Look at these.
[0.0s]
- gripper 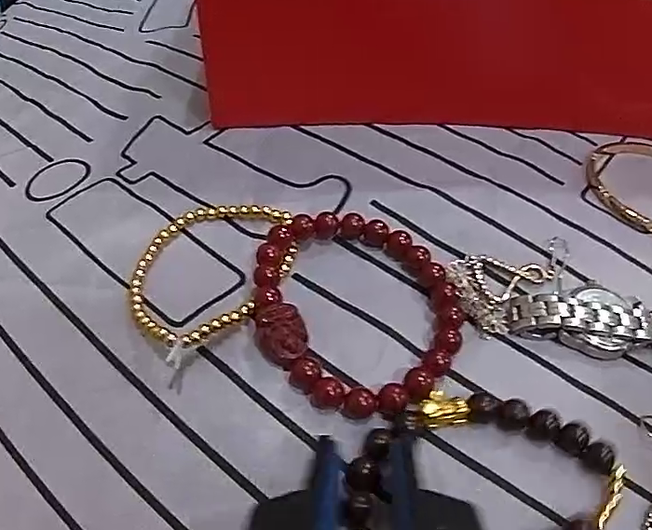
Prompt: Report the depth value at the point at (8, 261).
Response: About 6.7 in.

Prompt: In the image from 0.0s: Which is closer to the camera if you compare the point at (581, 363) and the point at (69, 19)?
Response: The point at (581, 363).

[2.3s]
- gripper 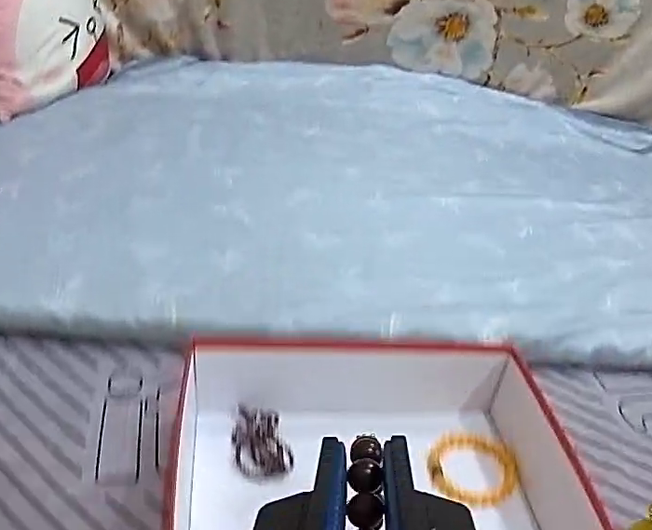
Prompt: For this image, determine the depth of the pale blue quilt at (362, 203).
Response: About 25.2 in.

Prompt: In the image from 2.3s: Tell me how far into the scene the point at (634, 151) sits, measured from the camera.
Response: About 43.4 in.

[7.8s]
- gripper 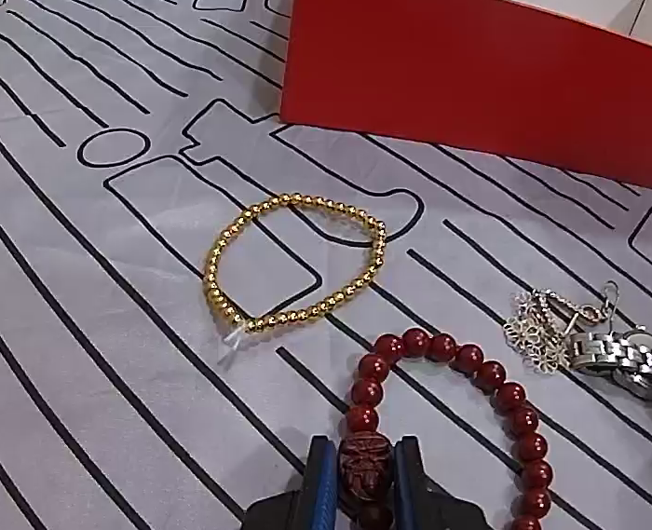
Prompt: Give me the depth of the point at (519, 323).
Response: About 6.3 in.

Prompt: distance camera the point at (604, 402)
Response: About 5.8 in.

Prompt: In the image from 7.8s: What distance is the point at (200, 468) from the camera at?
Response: About 4.7 in.

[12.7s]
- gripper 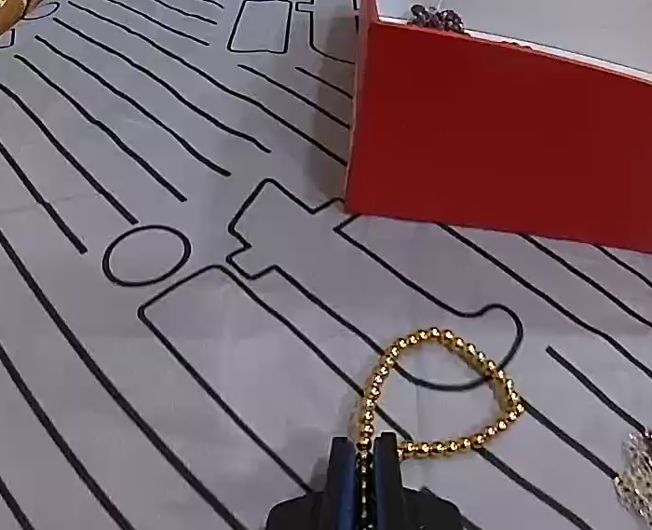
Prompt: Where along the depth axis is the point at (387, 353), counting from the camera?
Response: About 5.7 in.

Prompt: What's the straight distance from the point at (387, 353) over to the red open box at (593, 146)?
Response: About 3.4 in.

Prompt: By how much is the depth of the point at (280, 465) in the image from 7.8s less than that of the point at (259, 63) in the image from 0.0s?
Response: 2.9 in.

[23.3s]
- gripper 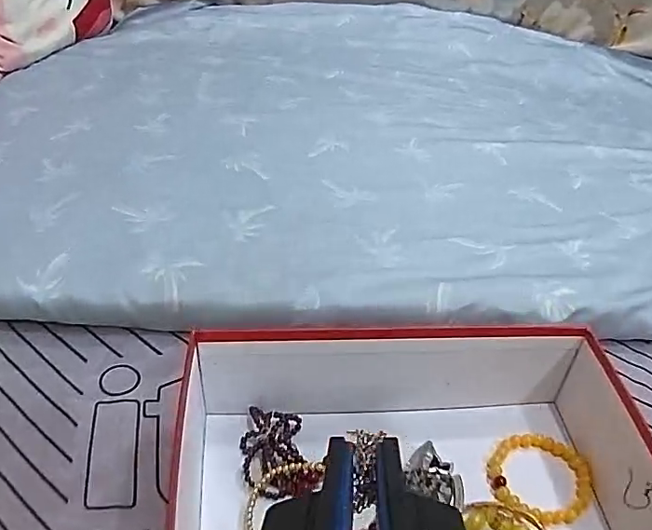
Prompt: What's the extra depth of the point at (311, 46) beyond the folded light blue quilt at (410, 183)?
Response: About 13.4 in.

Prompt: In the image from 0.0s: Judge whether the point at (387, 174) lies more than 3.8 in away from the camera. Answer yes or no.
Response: Yes.

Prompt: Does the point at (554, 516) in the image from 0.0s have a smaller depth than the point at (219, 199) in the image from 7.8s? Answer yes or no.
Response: Yes.

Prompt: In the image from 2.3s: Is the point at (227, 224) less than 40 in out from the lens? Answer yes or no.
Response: Yes.

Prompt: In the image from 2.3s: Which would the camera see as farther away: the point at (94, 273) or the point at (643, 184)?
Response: The point at (643, 184).

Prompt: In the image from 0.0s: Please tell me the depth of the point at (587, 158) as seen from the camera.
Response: About 8.1 in.

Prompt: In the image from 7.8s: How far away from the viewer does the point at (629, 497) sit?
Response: About 5.0 in.

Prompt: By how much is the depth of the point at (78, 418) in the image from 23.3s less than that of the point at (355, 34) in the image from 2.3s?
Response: 30.8 in.

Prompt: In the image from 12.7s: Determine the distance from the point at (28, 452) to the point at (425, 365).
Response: About 4.0 in.

